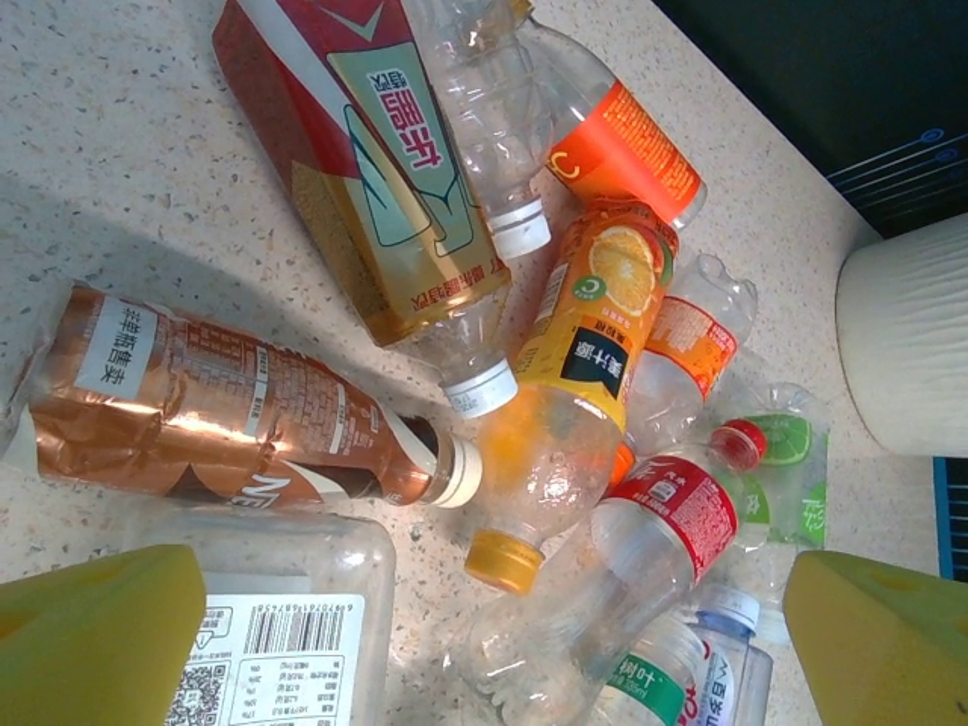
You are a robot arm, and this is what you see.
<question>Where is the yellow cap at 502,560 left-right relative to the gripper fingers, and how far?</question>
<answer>right: 0.2 in</answer>
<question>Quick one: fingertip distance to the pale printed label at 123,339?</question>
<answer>approx. 4.7 in</answer>
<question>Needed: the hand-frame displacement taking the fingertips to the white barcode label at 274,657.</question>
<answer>left: 2.5 in, down: 3.3 in, forward: 1.8 in</answer>
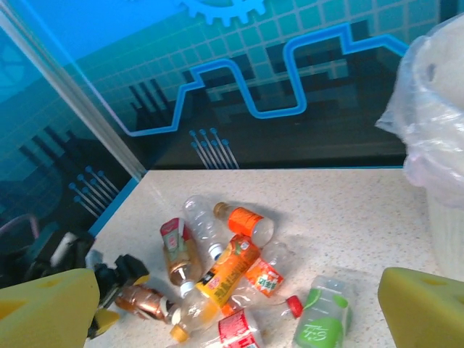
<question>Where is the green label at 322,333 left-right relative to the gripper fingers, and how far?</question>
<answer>right: 4.4 in</answer>
